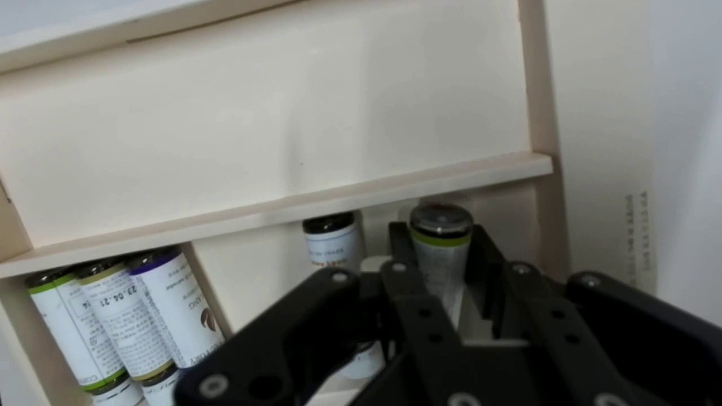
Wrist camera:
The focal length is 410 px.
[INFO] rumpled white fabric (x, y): Rumpled white fabric not found
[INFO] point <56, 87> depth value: 7.5 inches
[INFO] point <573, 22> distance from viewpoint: 5.8 inches
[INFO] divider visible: Yes
